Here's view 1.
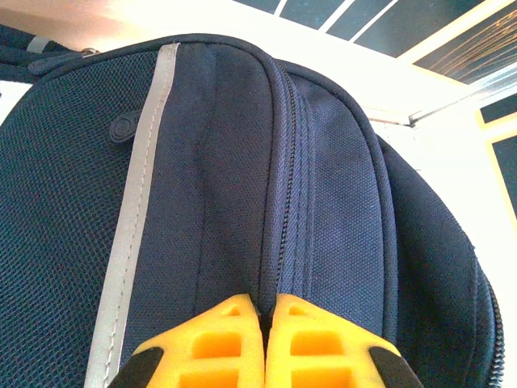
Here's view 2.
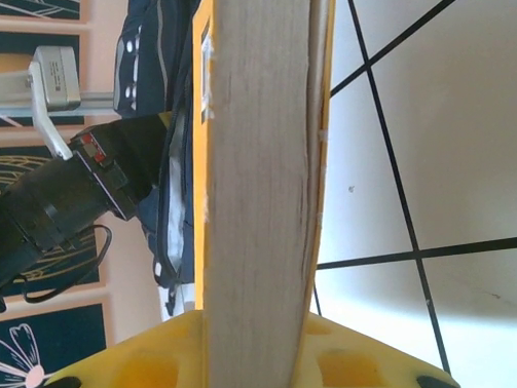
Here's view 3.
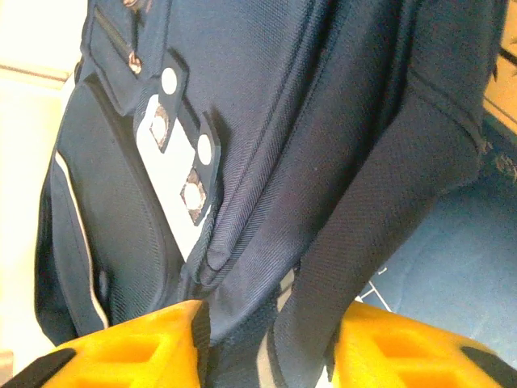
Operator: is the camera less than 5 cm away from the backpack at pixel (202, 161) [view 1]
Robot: no
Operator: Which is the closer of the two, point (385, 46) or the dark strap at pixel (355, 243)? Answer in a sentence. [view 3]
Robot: Of the dark strap at pixel (355, 243) and point (385, 46), the one nearer the lens is the dark strap at pixel (355, 243).
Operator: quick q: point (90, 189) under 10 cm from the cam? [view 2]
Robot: no
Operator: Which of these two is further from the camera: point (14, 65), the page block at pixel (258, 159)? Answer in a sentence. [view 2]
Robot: Of the pair point (14, 65) and the page block at pixel (258, 159), the one farther out is point (14, 65).
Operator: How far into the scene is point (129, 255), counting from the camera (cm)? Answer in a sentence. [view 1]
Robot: The depth of point (129, 255) is 11 cm.
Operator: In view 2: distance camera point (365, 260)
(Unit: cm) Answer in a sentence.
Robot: The picture puts point (365, 260) at a depth of 23 cm.
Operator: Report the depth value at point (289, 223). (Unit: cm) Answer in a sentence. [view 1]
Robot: Point (289, 223) lies at roughly 10 cm from the camera.
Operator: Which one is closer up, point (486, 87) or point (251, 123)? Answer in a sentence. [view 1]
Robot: Checking point (486, 87) against point (251, 123), the one with less depth is point (251, 123).
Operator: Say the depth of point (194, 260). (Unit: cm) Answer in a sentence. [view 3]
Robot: Point (194, 260) sits 17 cm from the camera.
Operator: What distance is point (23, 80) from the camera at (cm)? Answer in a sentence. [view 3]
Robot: The depth of point (23, 80) is 56 cm.
